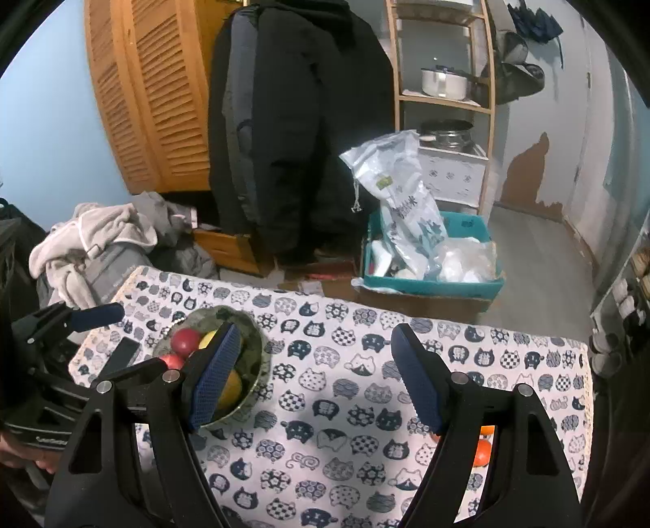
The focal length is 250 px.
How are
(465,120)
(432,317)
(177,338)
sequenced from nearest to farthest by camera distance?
(177,338)
(432,317)
(465,120)

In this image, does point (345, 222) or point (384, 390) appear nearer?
point (384, 390)

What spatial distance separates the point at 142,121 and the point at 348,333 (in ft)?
3.34

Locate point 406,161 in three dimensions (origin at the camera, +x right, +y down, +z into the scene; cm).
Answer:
(22.9, -25.3, 55.7)

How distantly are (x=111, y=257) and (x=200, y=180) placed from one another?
41.7cm

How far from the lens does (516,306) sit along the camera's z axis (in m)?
0.78

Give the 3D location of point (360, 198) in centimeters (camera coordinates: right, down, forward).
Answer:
(10.9, -15.1, 56.6)

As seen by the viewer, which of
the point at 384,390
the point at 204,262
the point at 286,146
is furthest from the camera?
the point at 204,262

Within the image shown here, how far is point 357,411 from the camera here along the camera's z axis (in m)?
0.31

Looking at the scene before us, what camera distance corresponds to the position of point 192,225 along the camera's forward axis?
3.337ft

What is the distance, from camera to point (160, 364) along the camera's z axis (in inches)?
4.84

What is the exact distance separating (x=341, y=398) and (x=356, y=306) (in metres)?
0.17

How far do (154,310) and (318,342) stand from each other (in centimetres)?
42.2

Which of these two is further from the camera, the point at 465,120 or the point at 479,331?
the point at 465,120

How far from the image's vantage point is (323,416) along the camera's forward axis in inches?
12.23

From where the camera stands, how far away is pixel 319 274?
90.6 centimetres

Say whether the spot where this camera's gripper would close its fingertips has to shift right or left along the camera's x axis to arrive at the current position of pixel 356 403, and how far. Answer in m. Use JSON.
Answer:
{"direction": "right", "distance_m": 0.061}

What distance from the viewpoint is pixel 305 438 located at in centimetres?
28.8

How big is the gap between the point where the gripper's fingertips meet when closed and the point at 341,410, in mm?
262

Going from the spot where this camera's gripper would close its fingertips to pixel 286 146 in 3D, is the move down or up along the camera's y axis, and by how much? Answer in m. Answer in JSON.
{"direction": "up", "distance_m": 0.297}

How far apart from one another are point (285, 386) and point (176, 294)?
0.37 m

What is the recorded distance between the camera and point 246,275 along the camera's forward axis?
109.0 cm

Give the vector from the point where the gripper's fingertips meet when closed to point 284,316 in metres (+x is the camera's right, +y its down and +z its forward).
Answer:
(-0.057, 0.065, 0.336)

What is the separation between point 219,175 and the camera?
66.1cm

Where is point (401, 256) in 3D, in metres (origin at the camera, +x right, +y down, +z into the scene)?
(0.209, -0.015, 0.577)

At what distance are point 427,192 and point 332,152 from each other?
0.28 meters

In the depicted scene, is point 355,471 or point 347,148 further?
point 347,148
